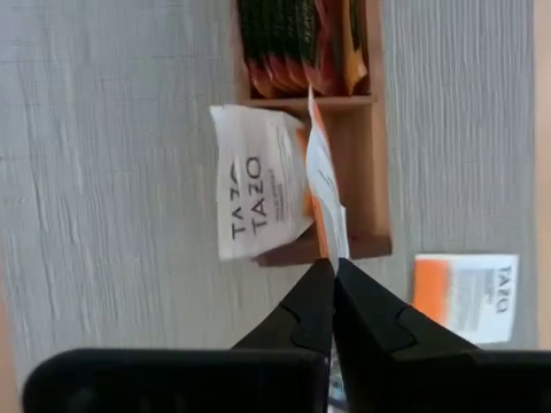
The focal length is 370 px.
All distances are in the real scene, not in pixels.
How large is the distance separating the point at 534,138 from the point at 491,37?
0.267ft

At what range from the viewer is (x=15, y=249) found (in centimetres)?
24.0

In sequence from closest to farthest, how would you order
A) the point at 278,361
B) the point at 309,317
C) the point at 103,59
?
1. the point at 278,361
2. the point at 309,317
3. the point at 103,59

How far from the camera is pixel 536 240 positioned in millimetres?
271

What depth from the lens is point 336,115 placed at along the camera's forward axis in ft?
0.74

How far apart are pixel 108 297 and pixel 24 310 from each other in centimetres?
5.1

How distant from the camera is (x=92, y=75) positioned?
0.24m

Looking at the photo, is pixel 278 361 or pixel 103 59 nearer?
pixel 278 361

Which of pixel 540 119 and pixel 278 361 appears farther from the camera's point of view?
pixel 540 119

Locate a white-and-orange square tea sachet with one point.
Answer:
(325,184)

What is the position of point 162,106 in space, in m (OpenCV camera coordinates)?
(-0.072, -0.064, 0.243)

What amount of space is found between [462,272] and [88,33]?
29.9cm

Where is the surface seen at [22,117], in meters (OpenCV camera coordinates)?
(-0.154, -0.054, 0.236)

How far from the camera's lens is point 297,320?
6.7 cm

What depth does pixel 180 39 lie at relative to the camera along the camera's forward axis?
24.1 centimetres

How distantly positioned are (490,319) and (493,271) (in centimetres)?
3.7

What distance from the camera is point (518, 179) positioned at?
267 mm

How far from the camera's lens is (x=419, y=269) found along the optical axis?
0.26 m
